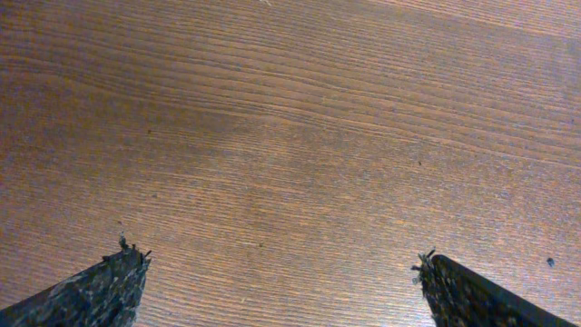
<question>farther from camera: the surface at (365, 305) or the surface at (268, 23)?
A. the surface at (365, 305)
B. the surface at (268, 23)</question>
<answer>B</answer>
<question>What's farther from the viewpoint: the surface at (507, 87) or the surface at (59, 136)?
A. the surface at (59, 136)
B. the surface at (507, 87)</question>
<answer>B</answer>
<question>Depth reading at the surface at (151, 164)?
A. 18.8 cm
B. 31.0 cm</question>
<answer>A</answer>
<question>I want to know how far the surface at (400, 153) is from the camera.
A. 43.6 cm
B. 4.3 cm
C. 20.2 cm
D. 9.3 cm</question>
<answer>C</answer>
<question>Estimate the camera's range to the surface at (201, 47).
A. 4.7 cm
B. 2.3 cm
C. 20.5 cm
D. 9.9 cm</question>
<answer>C</answer>
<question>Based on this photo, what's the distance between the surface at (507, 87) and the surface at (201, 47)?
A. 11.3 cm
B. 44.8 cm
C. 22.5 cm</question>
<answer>C</answer>
